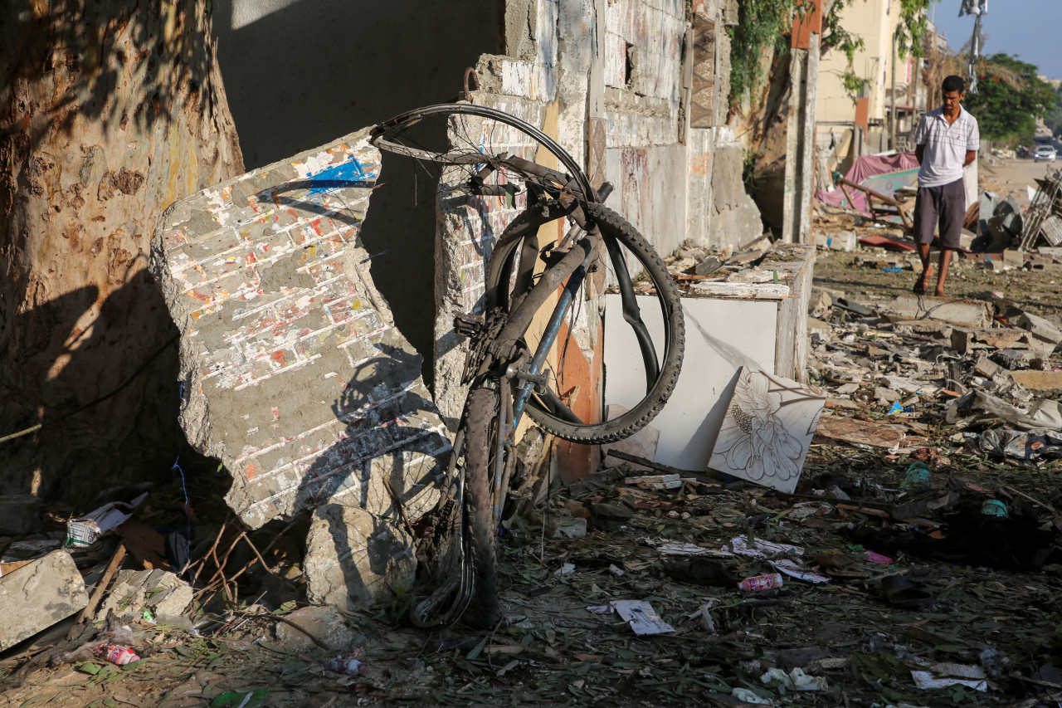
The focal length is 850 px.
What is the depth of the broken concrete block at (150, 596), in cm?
334.0
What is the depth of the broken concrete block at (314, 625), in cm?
310.9
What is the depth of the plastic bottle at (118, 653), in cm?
302.1
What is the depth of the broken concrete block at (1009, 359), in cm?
726.4
